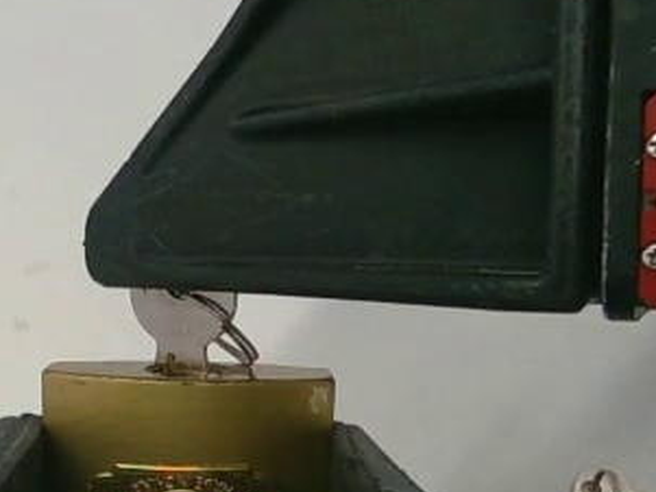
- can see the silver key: yes
